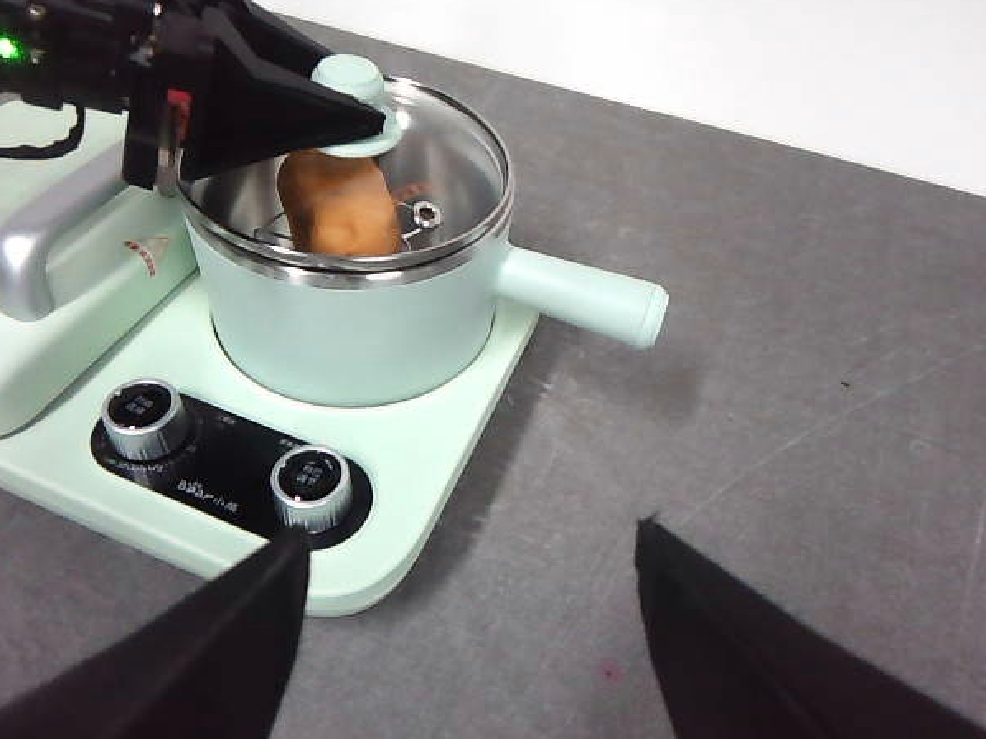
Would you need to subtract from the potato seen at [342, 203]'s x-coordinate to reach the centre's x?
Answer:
no
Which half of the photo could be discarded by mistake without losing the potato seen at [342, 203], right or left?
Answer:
right
